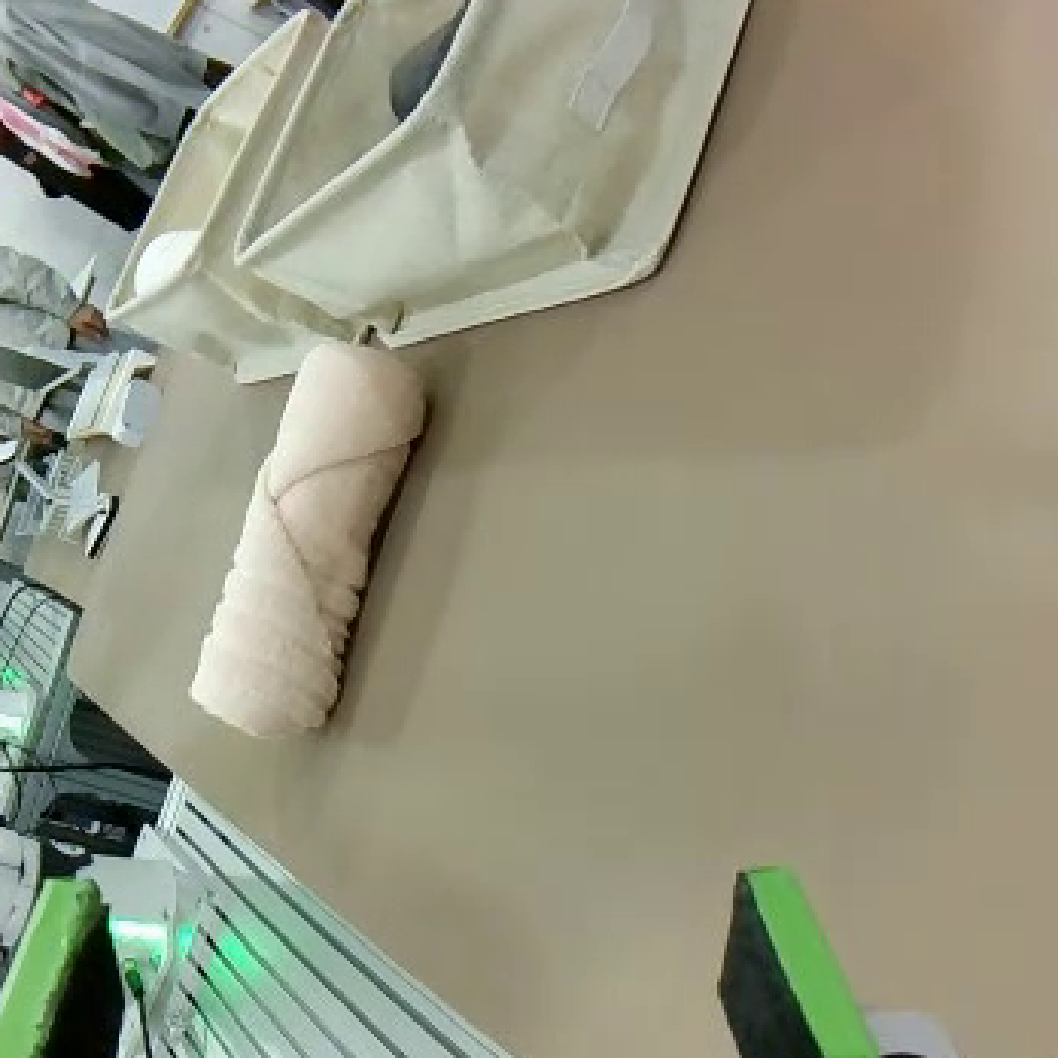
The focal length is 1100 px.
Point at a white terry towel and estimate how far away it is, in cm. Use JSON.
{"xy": [275, 646], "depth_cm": 56.2}
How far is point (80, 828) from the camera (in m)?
2.043
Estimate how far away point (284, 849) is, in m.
0.585
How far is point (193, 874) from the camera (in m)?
1.059
